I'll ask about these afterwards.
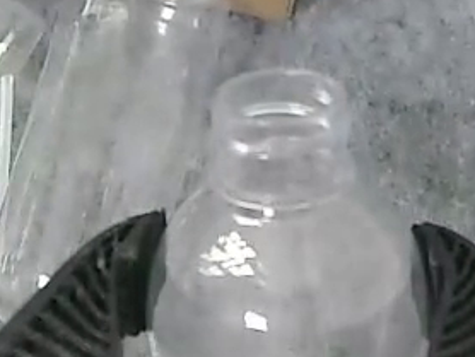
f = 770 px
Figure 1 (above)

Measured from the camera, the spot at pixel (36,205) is 221 millimetres away.
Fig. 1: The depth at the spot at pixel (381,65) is 222 millimetres.
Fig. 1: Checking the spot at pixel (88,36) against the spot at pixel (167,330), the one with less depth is the spot at pixel (167,330).
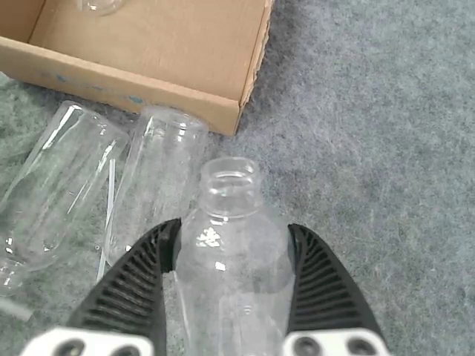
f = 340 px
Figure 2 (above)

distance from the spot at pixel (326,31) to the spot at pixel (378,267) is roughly 168 millimetres
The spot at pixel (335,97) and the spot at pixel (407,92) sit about 53 millimetres from each other.
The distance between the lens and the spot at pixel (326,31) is 245 millimetres.
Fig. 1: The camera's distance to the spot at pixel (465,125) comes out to 220 millimetres.
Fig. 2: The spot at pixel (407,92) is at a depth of 240 millimetres.
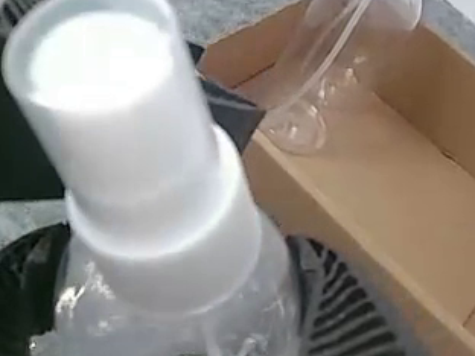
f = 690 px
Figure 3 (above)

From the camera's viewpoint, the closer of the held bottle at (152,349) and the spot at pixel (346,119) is the held bottle at (152,349).
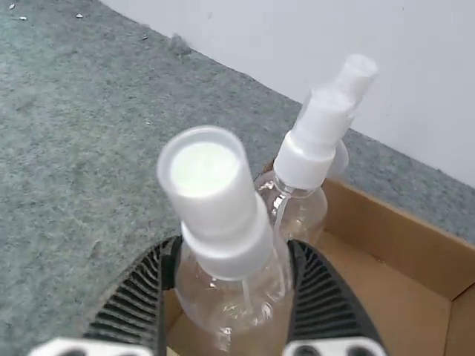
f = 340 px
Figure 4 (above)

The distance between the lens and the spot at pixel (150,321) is 84 millimetres.
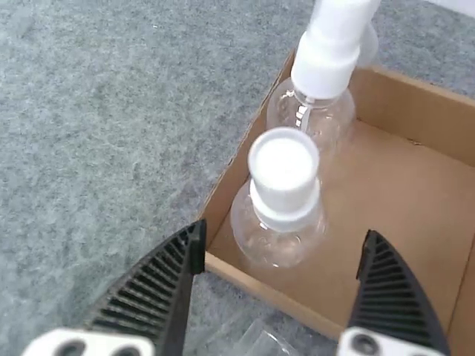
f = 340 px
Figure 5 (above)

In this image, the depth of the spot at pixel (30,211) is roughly 258 millimetres.
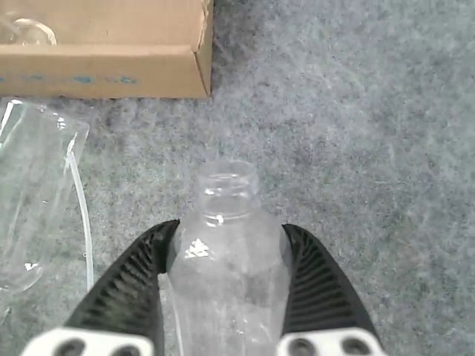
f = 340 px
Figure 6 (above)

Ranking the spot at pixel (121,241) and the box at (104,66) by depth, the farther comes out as the spot at pixel (121,241).
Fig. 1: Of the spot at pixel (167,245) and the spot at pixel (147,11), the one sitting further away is the spot at pixel (147,11).
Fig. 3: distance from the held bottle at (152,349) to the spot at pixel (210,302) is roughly 12 millimetres
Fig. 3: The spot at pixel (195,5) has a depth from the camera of 369 millimetres.
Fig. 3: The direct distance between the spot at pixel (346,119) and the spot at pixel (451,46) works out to 64 millimetres.
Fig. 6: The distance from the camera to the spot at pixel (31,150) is 200 millimetres.
